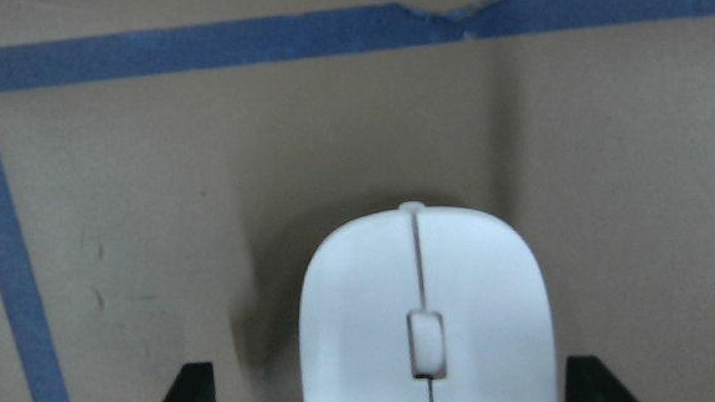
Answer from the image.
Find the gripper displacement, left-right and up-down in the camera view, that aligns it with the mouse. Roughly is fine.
1 centimeter to the right / 2 centimeters up.

